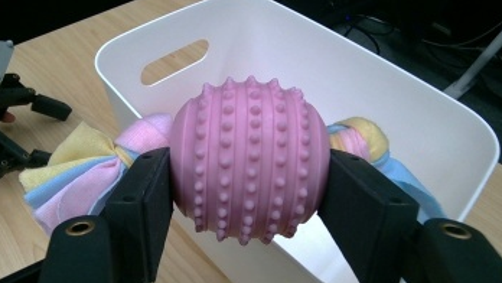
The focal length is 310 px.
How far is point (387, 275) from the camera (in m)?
0.076
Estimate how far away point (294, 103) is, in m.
0.096
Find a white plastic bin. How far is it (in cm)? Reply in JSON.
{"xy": [293, 276], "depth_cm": 16.0}
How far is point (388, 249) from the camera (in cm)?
7.3
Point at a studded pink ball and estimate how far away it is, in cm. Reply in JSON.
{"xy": [250, 145], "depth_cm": 8.8}
